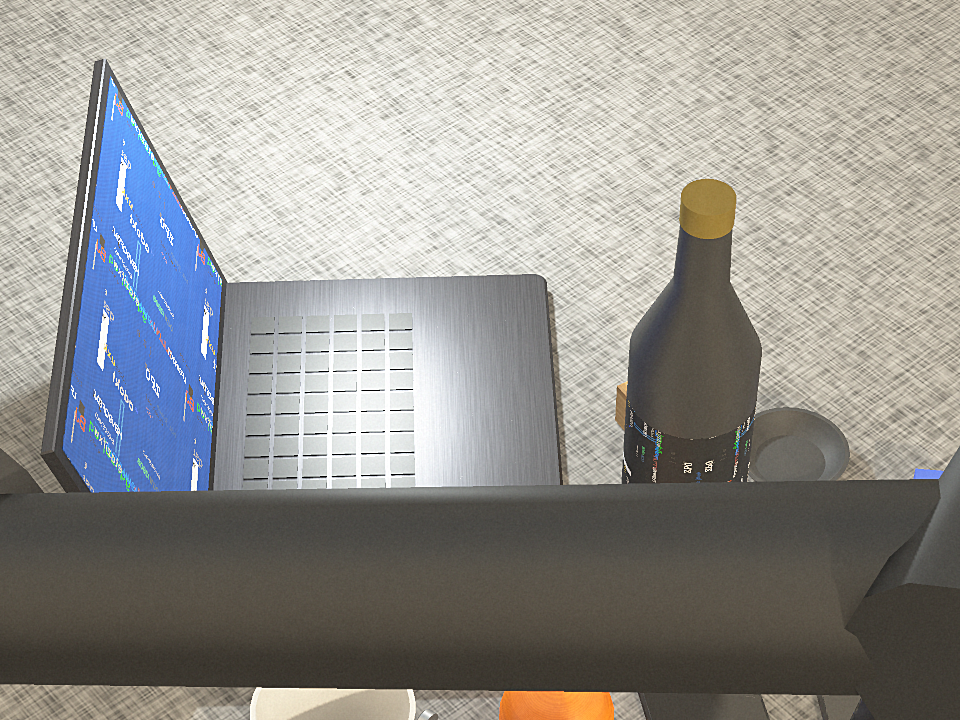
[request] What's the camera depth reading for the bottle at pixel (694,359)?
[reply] ~126 cm
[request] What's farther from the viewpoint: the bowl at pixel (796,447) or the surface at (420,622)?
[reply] the bowl at pixel (796,447)
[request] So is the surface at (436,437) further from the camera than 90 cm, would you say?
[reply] yes
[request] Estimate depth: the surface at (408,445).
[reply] ~148 cm
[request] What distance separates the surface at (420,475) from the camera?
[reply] ~146 cm
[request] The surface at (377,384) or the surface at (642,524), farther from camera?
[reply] the surface at (377,384)
